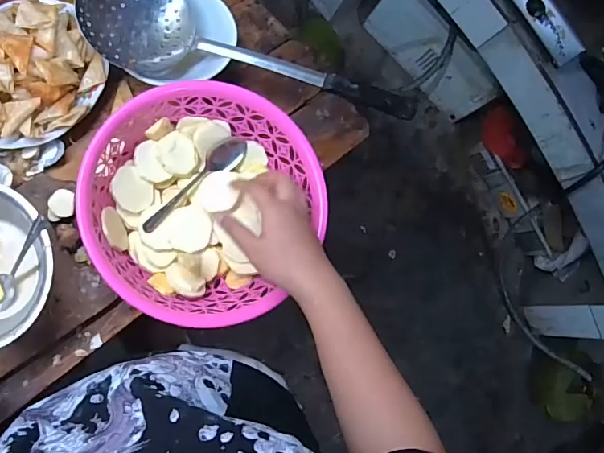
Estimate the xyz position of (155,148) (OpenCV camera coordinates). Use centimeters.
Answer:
(-16.9, -9.3, 55.8)

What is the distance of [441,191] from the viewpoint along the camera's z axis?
162.6 cm

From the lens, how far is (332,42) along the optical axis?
1.262 m

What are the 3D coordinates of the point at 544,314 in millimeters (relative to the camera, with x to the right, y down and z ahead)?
(896, 289, 1623)

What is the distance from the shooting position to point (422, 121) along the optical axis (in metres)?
1.658

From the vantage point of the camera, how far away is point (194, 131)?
1.860 feet

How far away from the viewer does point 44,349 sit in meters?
0.504

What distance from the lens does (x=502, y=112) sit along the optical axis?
1464 mm

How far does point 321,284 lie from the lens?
45.1cm

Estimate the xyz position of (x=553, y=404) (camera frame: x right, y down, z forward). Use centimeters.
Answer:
(97.1, 61.7, 159.1)

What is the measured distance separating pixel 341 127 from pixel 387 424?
40.3 cm

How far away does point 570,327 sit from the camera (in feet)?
4.959

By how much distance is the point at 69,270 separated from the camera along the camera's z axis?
0.526 m

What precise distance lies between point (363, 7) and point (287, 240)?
1.457 metres
